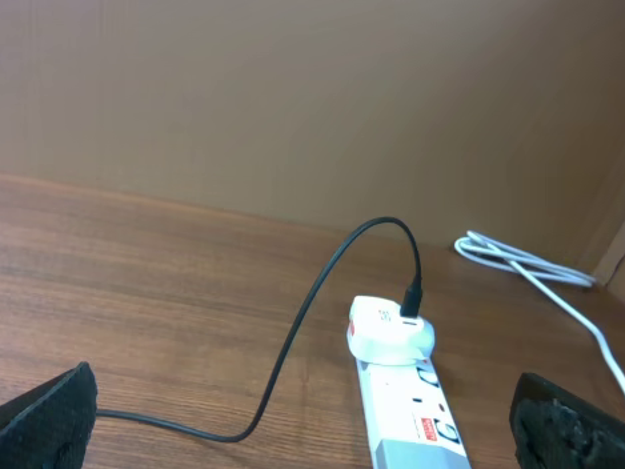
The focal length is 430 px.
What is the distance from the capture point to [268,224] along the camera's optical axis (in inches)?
24.06

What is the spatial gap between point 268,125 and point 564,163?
0.42 m

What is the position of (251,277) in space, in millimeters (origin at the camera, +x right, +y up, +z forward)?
(-68, -48, 479)

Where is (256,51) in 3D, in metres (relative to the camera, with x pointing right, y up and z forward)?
(-0.070, 0.228, 0.533)

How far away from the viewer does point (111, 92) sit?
1.792ft

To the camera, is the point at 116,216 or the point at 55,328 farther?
the point at 116,216

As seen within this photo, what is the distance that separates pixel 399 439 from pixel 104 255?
1.132ft

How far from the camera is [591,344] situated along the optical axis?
50.2cm

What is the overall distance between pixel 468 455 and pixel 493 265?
0.37 m

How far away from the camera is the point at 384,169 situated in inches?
24.04

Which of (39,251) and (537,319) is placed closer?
(39,251)

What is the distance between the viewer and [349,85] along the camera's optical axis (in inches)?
21.92

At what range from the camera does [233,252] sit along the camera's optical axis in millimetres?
520

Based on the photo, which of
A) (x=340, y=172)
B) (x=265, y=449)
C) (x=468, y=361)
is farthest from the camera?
(x=340, y=172)

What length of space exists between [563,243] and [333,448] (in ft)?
1.79

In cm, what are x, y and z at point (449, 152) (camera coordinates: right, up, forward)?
(19.0, 11.4, 60.3)

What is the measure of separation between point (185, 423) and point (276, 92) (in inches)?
16.16

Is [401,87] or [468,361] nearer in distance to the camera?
[468,361]

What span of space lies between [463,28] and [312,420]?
48.4cm

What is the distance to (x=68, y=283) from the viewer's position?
0.40m

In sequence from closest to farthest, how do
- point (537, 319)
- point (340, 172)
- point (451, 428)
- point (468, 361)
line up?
1. point (451, 428)
2. point (468, 361)
3. point (537, 319)
4. point (340, 172)

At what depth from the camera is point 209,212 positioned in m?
0.61

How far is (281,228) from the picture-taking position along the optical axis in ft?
1.99
